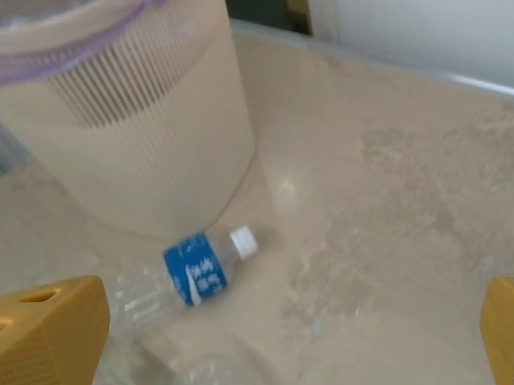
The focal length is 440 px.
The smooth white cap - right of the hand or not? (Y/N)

N

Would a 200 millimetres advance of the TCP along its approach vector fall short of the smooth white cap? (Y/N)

Y

